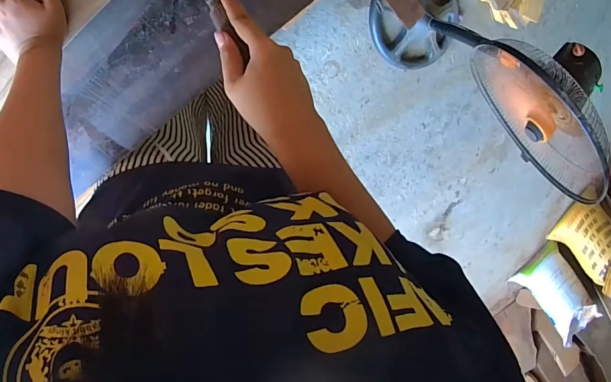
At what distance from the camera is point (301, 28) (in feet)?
4.16

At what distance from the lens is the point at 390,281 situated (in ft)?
0.83

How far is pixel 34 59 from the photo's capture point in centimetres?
35.4

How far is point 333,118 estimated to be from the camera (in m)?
1.50

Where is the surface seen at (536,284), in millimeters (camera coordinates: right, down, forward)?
(1763, 750, 2643)

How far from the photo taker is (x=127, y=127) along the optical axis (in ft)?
1.66

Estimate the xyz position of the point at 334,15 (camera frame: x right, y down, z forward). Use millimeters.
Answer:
(119, -579, 1286)

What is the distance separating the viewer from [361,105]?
151.9 cm

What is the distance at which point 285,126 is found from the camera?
0.37 m

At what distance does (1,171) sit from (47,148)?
66mm

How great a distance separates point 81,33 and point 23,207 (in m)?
0.29

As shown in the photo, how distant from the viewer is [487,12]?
1.49 meters

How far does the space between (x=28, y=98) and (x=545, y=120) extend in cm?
91.7

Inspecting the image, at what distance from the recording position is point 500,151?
197.4 cm

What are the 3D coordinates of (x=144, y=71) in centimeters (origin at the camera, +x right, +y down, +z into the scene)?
(-20.2, -15.0, 47.0)
